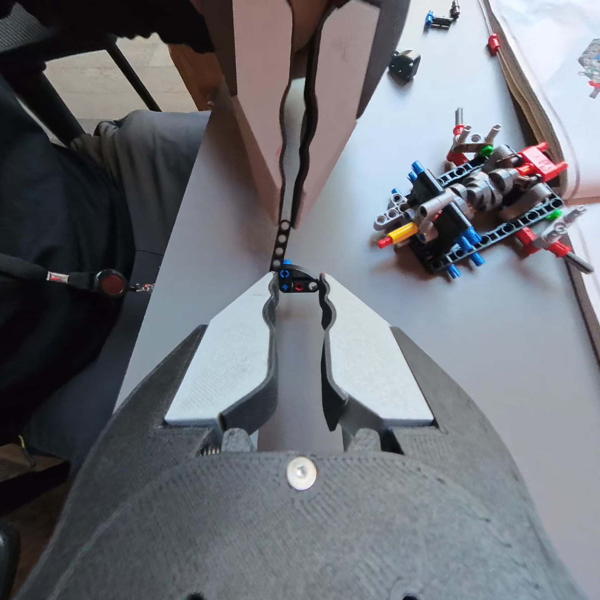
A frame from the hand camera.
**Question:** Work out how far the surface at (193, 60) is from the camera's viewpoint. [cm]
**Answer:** Around 82.4 centimetres

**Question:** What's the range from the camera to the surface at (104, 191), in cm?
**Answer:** Around 29.0 centimetres

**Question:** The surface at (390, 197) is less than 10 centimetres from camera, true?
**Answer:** Nope

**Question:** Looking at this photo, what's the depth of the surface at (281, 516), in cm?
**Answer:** Around 4.4 centimetres

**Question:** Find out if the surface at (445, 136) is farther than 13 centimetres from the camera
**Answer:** Yep

